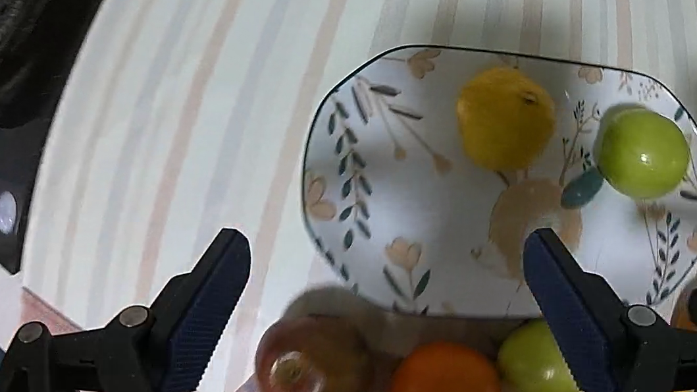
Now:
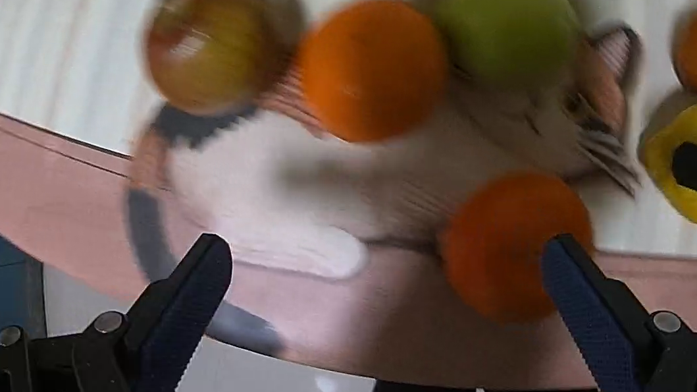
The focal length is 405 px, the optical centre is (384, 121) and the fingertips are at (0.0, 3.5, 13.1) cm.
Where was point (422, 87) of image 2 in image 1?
out of view
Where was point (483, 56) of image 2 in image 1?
[525, 386]
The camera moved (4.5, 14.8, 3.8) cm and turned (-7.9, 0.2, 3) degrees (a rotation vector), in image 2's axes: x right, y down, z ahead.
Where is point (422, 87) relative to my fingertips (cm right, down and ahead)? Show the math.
In image 1: out of view, so can't triangulate
Depth ≈ 15.2 cm
Right of the camera = (x − centre x) × depth / focal length = (422 − 384) × 15.2 / 405 = 1.4 cm
Down from the camera = (y − centre y) × depth / focal length = (87 − 121) × 15.2 / 405 = -1.3 cm
From the fingertips = (right, down, depth) − fingertips = (1.4, -1.3, 15.2) − (0.0, 3.5, 13.1) = (1.4, -4.8, 2.1) cm
Between the fingers? no
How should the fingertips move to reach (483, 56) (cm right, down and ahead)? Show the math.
In image 1: (525, 386)
Lens distortion: too large to triangulate
Depth ≈ 15.7 cm
Right of the camera ≈ 4.0 cm
Down from the camera ≈ -2.6 cm
From the fingertips = (right, down, depth) − fingertips = (4.0, -2.6, 15.7) − (0.0, 3.5, 13.1) = (4.0, -6.1, 2.6) cm
Between the fingers? no
